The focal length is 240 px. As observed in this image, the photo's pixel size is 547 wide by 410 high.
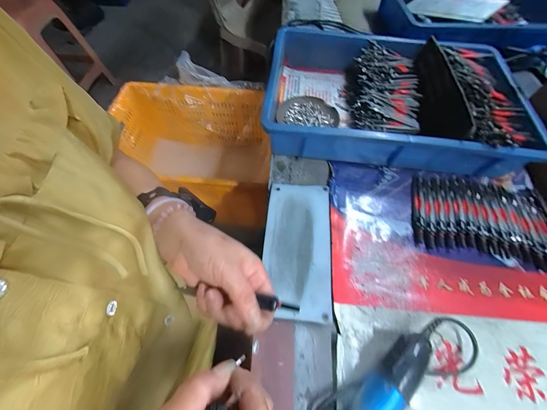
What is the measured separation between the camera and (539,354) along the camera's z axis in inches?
11.49

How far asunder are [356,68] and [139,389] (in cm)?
61.7

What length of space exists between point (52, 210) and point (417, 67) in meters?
0.60

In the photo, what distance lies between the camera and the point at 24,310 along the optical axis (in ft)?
0.50

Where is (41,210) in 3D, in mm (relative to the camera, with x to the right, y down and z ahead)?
(-156, 4, 160)

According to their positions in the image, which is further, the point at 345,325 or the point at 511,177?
the point at 511,177

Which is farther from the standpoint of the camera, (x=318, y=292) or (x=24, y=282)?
(x=318, y=292)

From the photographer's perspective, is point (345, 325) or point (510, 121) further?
point (510, 121)

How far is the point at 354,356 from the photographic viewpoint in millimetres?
282

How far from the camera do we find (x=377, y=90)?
0.43 m

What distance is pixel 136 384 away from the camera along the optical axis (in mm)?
237

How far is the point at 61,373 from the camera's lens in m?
0.16

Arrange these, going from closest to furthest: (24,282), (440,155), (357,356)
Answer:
1. (24,282)
2. (357,356)
3. (440,155)

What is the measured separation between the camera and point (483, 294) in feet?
1.07

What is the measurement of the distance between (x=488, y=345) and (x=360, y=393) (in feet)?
0.61

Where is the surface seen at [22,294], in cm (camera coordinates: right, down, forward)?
(-16.2, 5.8, 15.4)

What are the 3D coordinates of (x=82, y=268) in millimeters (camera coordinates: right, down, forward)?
(-148, 49, 185)

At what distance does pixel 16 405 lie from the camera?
0.442 feet

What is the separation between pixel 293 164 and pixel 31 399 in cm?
37.9

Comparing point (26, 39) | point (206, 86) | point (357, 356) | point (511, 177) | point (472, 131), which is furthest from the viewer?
point (206, 86)

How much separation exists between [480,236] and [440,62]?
312mm

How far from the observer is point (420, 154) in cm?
37.7

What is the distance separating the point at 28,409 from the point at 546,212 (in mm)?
628
